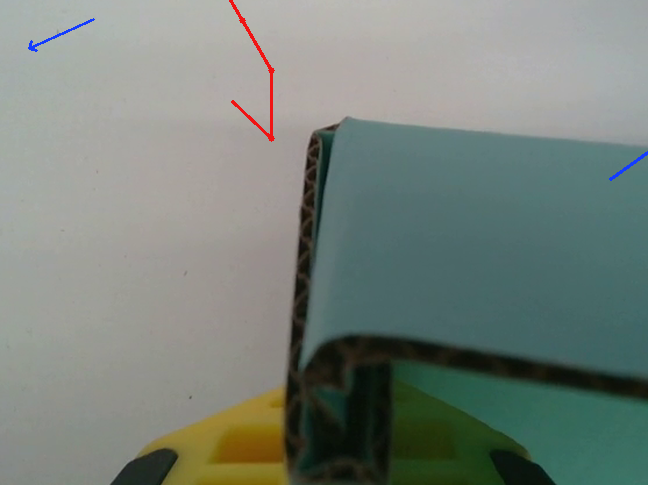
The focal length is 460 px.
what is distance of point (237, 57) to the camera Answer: As far as I can tell, point (237, 57) is 22.3 cm from the camera.
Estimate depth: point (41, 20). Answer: From the viewpoint of this photo, point (41, 20) is 23.0 cm away.
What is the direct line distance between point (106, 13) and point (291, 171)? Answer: As the crow flies, point (106, 13) to point (291, 171) is 13.6 cm.
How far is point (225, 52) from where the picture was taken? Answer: Point (225, 52) lies at roughly 22.4 cm from the camera.
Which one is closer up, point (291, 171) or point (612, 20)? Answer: Looking at point (291, 171) and point (612, 20), what sits nearer the lens is point (291, 171).
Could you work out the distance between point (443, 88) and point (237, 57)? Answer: The estimated distance from point (237, 57) to point (443, 88) is 10.2 cm.
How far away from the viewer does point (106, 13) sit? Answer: From where the picture was taken, point (106, 13) is about 23.3 cm away.
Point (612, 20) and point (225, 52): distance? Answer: Going straight from point (612, 20) to point (225, 52) covers 20.8 cm.
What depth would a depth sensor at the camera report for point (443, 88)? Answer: Point (443, 88) sits 21.9 cm from the camera.
